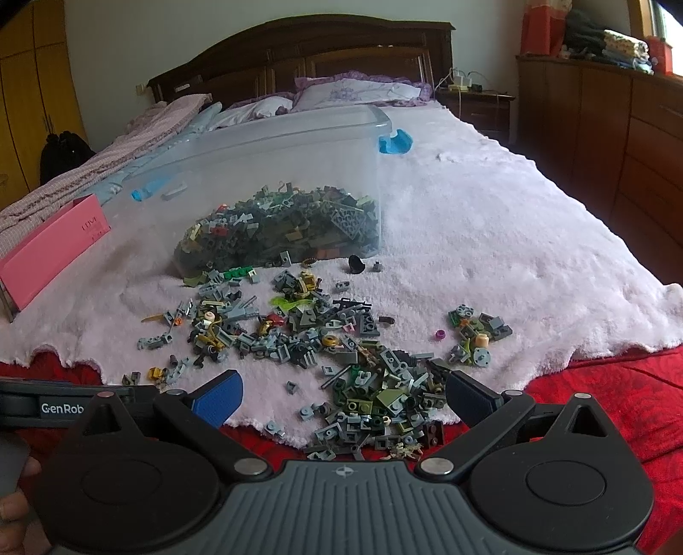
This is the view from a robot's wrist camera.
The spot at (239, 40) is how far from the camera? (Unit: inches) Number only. 58.3
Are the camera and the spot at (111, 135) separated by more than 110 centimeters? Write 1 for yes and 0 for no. 1
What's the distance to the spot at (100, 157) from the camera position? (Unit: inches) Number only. 35.7
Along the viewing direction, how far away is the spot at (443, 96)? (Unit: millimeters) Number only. 1475
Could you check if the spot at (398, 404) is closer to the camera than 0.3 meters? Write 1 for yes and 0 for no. 1
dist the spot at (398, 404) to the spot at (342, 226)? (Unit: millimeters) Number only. 183
